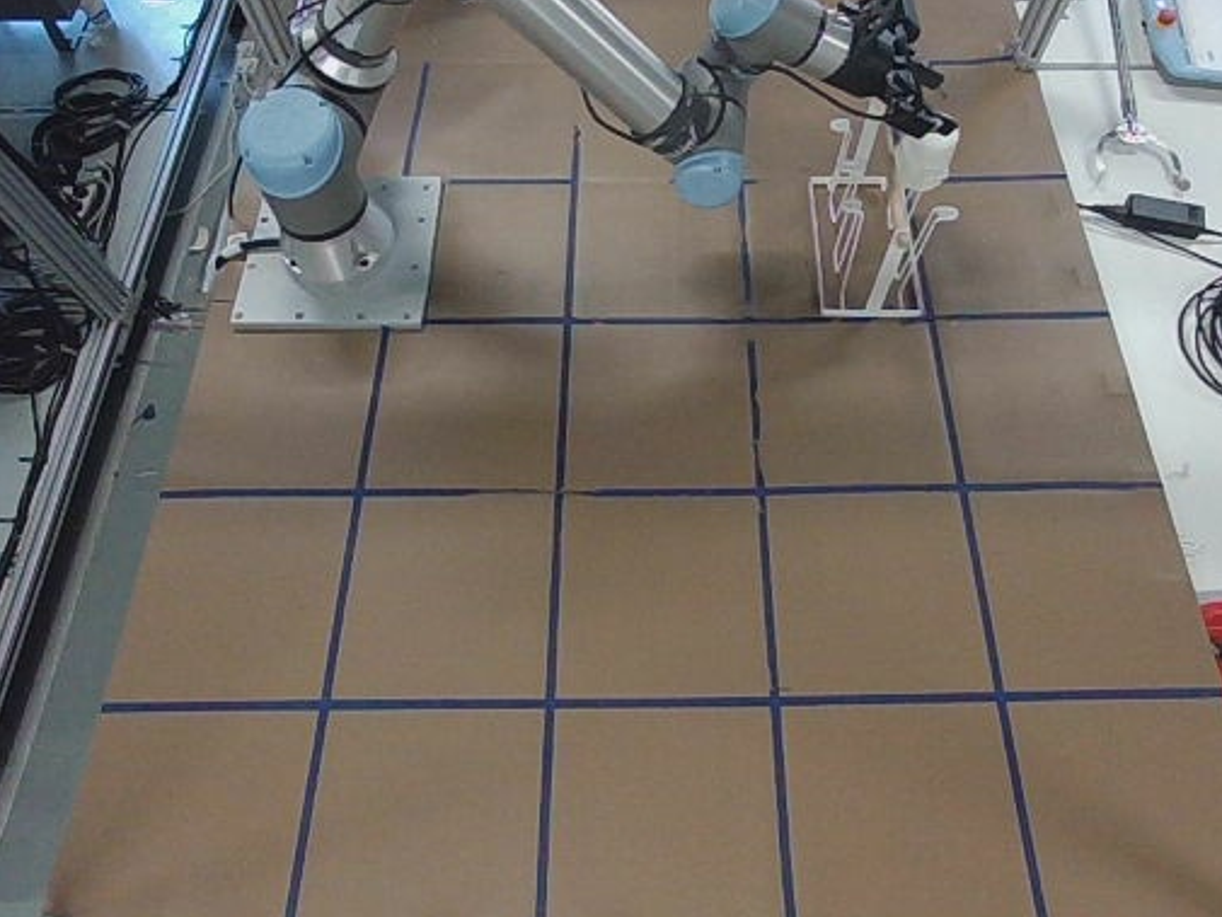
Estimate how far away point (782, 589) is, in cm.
100.3
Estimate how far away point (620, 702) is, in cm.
94.5
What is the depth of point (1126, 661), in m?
0.957
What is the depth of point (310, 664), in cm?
96.5
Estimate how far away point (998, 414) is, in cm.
110.8
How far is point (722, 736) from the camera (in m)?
0.929
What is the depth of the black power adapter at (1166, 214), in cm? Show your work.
True span ~ 11.4 cm
Endpoints: (1127, 209), (1206, 219)
Span in the image = sqrt((1206 - 1127)**2 + (219 - 209)**2) = 80 px
Focal length ~ 890 px
Distance from the camera = focal length * true span / span in the image = 890 * 11.4 / 80 = 126.8 cm
